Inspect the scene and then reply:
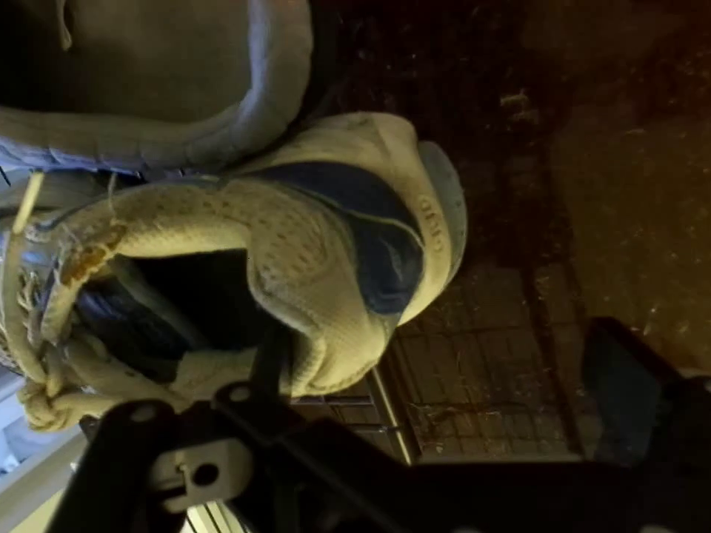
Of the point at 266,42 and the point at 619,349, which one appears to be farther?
the point at 266,42

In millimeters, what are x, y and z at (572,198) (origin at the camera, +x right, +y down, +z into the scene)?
(128, -40, 326)

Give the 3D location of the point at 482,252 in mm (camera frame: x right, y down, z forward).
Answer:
(85, -9, 367)

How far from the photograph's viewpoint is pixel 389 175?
180 mm

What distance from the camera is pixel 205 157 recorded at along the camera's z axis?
0.19 meters

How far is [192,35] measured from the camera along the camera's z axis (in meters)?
0.19

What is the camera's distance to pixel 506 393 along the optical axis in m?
0.41

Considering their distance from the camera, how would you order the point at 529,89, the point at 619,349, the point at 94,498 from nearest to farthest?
1. the point at 94,498
2. the point at 619,349
3. the point at 529,89

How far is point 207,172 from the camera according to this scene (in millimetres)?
195

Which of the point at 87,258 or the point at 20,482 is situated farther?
the point at 20,482

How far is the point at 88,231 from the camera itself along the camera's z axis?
0.16 m

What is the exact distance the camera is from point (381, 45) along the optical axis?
339mm

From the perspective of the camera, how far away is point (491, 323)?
387 millimetres

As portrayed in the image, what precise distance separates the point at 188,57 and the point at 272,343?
119 mm

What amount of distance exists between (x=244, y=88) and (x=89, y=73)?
0.08 meters

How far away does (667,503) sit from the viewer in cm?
7.6

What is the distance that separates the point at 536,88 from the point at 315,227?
0.699ft

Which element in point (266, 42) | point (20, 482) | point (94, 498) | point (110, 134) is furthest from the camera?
point (20, 482)

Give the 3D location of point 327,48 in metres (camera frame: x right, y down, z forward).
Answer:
(-0.009, -0.073, 0.182)

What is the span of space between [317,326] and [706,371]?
0.959 ft

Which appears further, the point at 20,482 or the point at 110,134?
the point at 20,482

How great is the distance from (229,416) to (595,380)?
0.342ft

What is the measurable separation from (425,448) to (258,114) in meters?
0.37
